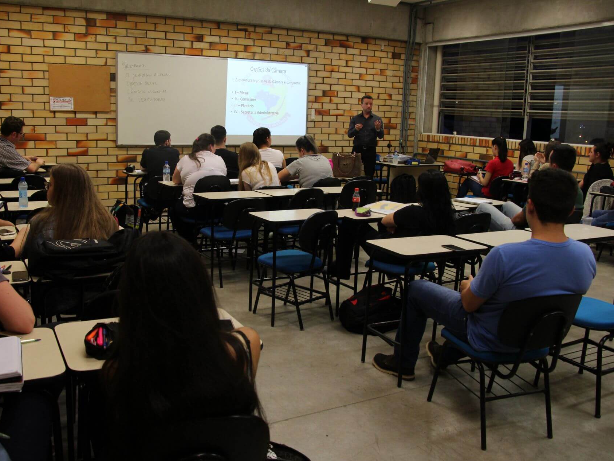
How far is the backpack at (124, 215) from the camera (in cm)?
346.9
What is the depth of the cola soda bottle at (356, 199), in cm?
406.6
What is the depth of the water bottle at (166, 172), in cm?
587.5
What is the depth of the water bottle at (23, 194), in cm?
383.6
